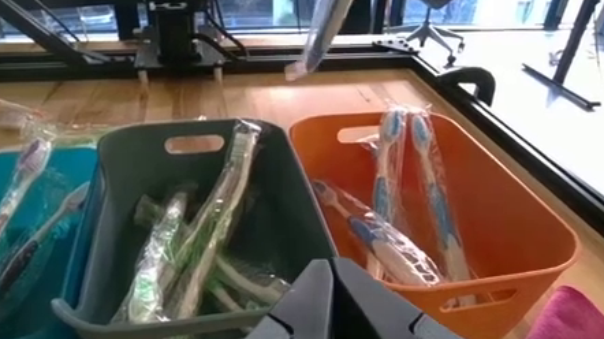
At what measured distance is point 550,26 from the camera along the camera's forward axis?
154.21 inches

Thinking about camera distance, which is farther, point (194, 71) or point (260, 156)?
point (194, 71)

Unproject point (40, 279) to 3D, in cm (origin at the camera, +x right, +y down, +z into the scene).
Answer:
(-18.8, 7.9, 30.6)

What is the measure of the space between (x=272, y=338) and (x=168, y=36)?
0.645 metres

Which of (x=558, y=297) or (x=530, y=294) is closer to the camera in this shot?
(x=530, y=294)

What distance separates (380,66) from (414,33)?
9.888 feet

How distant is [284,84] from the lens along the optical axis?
2.189 feet

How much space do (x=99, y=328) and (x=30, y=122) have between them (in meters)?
0.404

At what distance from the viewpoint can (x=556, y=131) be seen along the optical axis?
255.3cm

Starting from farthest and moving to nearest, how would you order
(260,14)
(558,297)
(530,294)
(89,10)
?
(260,14) → (89,10) → (558,297) → (530,294)

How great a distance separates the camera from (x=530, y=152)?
0.479 m

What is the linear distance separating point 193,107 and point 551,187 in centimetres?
42.9

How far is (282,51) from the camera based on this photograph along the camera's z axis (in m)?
0.742

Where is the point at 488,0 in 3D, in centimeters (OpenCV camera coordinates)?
(154.2, -139.3, 374.3)

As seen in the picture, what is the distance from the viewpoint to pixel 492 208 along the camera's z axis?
322 mm

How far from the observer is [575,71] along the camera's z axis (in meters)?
3.376

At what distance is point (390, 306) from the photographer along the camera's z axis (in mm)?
75

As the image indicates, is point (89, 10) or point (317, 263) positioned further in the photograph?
point (89, 10)

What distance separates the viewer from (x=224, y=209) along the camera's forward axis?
31.3 centimetres

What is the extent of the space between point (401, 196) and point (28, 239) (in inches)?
11.26

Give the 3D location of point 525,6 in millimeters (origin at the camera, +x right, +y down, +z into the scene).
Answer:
(1885, -1375, 3816)

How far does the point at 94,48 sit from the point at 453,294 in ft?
2.232

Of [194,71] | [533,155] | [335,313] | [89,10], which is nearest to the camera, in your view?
[335,313]
